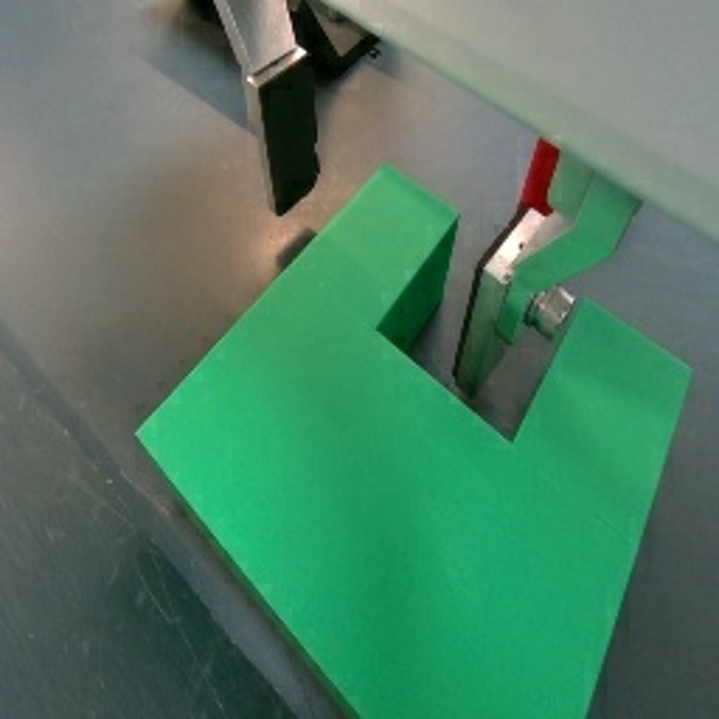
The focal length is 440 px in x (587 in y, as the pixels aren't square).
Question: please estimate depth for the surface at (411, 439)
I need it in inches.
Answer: 4.0 inches

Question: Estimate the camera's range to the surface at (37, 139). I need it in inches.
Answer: 7.9 inches

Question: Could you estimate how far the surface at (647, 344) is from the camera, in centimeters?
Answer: 11.6 centimeters

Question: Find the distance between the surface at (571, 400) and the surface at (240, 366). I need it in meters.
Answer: 0.083 meters

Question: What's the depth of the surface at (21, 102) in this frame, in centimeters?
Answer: 21.4 centimeters

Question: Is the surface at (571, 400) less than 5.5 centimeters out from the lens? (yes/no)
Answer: No

